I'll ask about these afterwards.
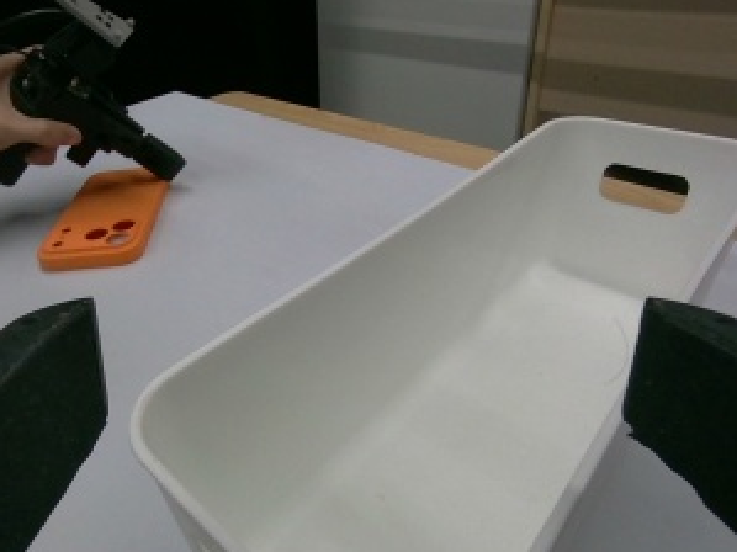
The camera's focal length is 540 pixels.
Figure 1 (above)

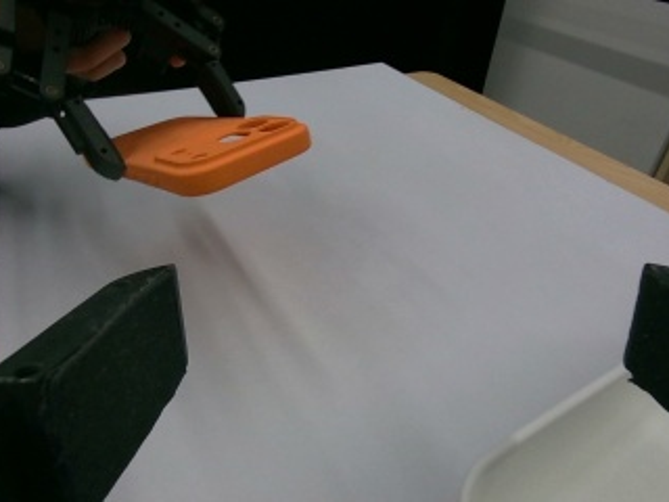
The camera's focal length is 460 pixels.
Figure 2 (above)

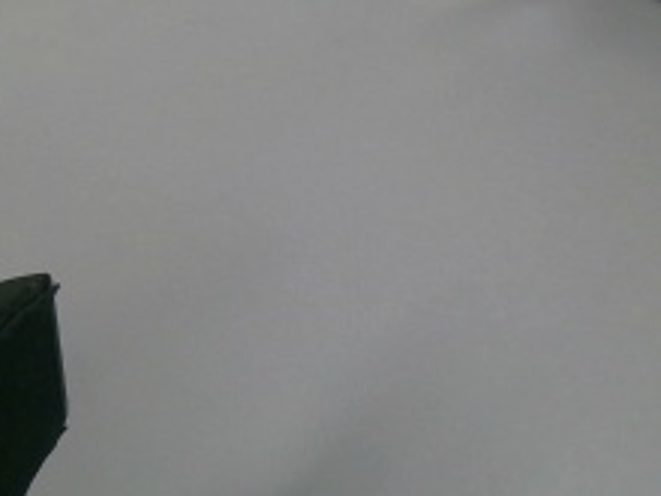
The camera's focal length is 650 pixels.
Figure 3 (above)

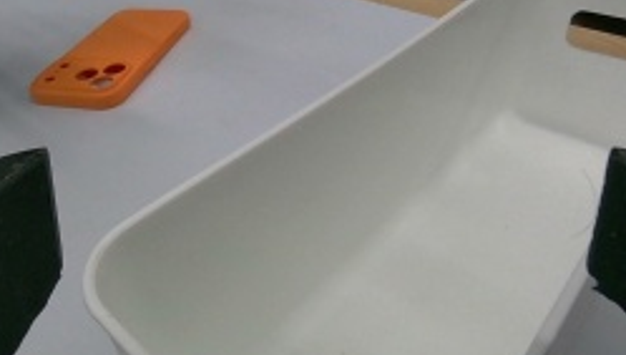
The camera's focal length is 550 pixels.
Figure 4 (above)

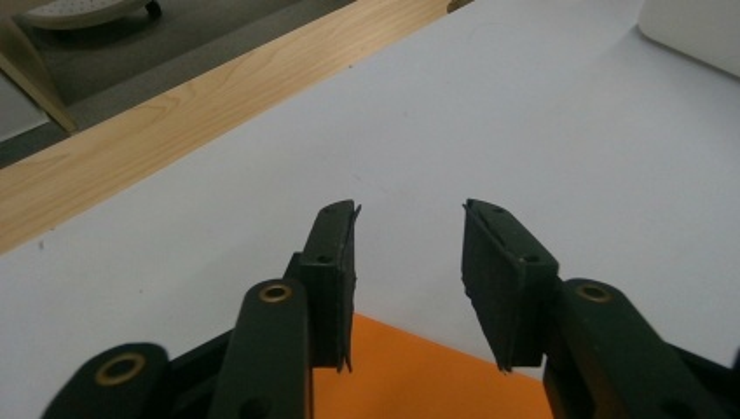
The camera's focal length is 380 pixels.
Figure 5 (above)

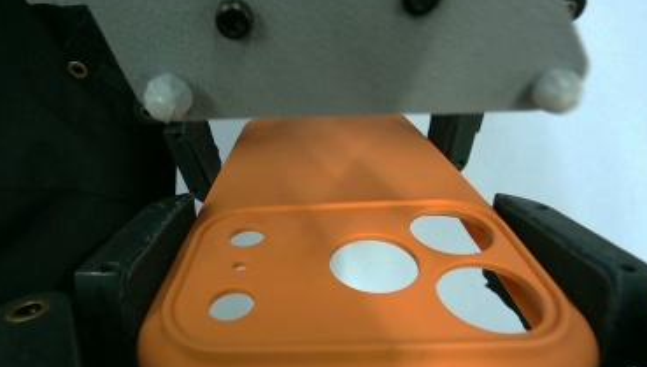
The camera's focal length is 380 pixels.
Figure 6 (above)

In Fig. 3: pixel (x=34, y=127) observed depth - 253 mm
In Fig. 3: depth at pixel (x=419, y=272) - 213 mm
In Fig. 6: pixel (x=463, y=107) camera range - 91 mm
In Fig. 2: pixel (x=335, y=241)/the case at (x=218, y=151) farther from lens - pixel (x=335, y=241)
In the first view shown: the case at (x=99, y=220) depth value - 385 mm
